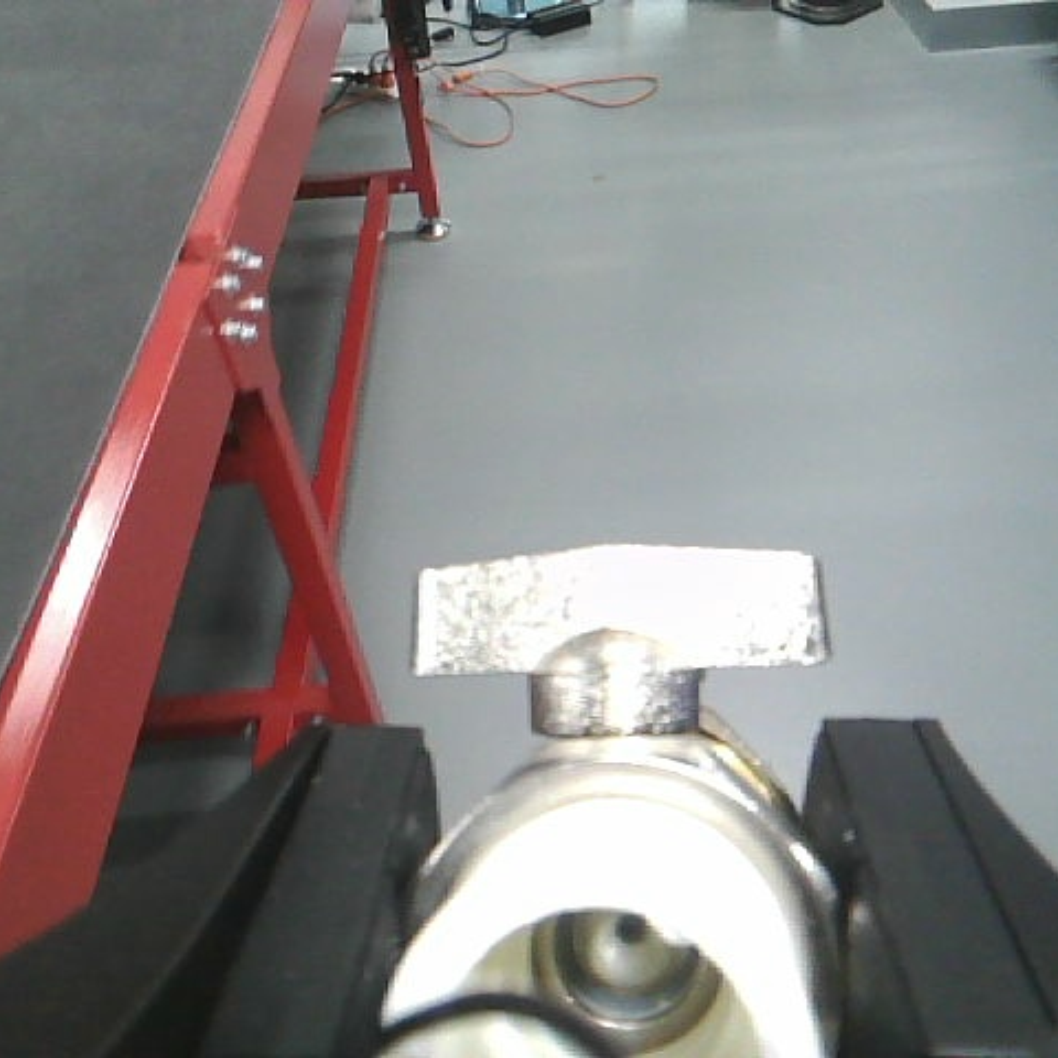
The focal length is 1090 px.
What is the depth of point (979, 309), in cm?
200.3
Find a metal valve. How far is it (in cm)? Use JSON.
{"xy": [620, 882], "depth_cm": 10.3}
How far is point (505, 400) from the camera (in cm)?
188.2
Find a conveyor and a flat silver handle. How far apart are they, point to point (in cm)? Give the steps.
Conveyor: at (56, 265), depth ≈ 87.5 cm
Flat silver handle: at (620, 613), depth ≈ 14.7 cm
Offset across the image ≈ 47.8 cm
Depth offset = 87.5 - 14.7 = 72.8 cm
Total distance = sqrt(offset across the image^2 + depth offset^2) = sqrt(47.8^2 + 72.8^2) = 87.1 cm
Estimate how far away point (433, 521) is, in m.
1.675
